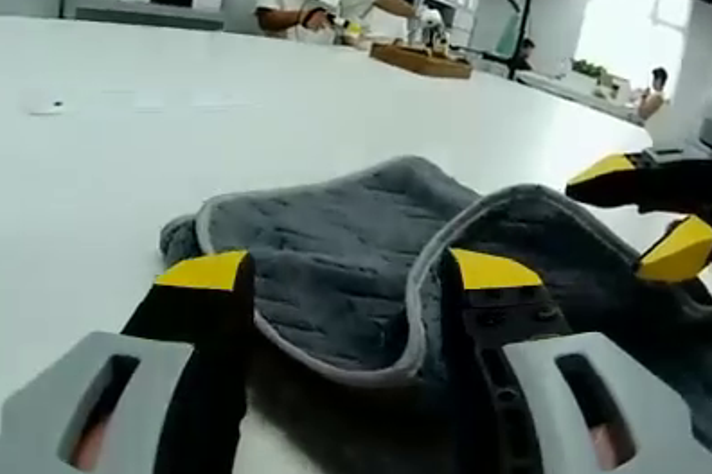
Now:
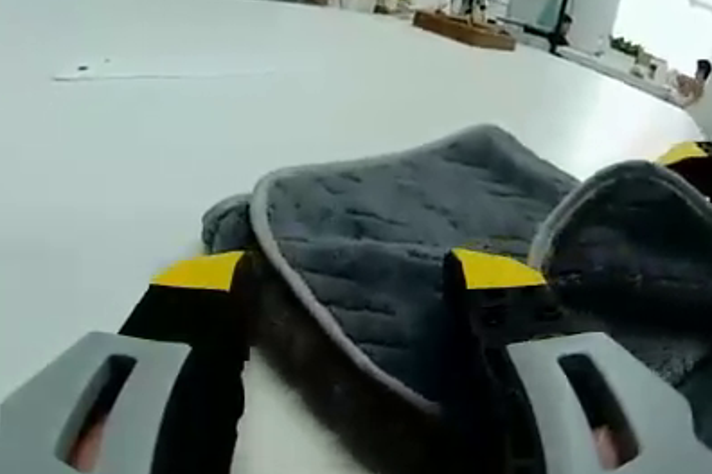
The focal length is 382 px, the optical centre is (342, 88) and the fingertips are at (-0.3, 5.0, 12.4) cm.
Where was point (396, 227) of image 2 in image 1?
[313, 241]
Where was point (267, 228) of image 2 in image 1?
[208, 241]
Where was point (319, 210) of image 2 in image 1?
[252, 228]
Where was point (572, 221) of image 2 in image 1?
[463, 236]
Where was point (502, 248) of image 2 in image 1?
[407, 261]
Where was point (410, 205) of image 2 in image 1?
[329, 225]
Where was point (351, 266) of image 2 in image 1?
[274, 273]
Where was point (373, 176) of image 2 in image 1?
[299, 201]
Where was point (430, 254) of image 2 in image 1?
[336, 262]
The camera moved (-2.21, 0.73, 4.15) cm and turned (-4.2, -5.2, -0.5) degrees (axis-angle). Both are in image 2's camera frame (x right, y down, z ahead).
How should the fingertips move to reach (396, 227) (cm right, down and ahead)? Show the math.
In image 1: (313, 241)
Lens distortion: too large to triangulate
Depth by eye ~ 16.3 cm
Right of the camera ~ 2.4 cm
Down from the camera ~ 6.3 cm
Offset = (right, down, depth) - fingertips = (2.4, 6.3, 16.3) - (-0.3, 5.0, 12.4) = (2.7, 1.3, 3.9) cm
Between the fingers? no
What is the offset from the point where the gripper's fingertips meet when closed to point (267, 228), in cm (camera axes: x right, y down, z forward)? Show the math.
In image 1: (208, 241)
Lens distortion: too large to triangulate
Depth by eye ~ 13.9 cm
Right of the camera ~ -2.9 cm
Down from the camera ~ 5.5 cm
Offset = (right, down, depth) - fingertips = (-2.9, 5.5, 13.9) - (-0.3, 5.0, 12.4) = (-2.6, 0.5, 1.5) cm
Between the fingers? maybe
